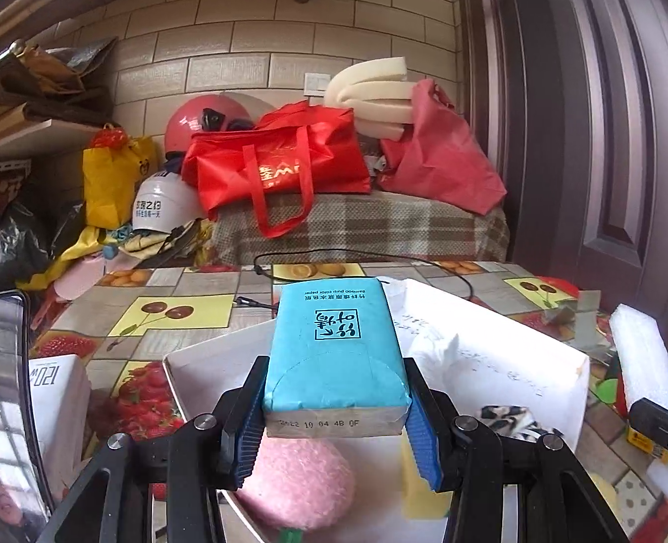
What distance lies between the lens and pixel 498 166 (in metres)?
0.767

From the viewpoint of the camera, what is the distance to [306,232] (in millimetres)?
660

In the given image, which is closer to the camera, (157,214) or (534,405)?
(534,405)

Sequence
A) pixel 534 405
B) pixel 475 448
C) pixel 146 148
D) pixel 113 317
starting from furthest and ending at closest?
pixel 146 148 > pixel 113 317 > pixel 534 405 > pixel 475 448

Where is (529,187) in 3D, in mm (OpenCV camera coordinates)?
(531, -240, 690)

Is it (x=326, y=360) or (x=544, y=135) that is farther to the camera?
(x=544, y=135)

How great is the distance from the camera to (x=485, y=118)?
0.773 metres

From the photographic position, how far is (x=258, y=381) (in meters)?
0.098

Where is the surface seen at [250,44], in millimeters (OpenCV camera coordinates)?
(-271, -755, 774)

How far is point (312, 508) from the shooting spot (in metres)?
0.106

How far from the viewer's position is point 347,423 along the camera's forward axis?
0.093 m

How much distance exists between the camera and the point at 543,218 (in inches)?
28.62

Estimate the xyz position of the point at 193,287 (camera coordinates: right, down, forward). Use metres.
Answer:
(-0.219, 0.023, 0.441)

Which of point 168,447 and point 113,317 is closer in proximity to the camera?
point 168,447

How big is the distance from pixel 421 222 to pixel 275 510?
658 millimetres

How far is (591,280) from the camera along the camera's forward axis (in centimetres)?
61.8

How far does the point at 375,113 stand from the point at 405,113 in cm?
7.6

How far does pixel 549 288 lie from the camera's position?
49.8 centimetres

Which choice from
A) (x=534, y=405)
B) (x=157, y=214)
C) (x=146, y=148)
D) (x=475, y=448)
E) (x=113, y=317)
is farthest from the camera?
(x=146, y=148)

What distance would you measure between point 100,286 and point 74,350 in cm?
20.2

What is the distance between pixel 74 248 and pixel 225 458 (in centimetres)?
82.1

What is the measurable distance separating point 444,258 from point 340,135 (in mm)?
371

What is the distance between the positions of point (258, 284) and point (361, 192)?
356 mm
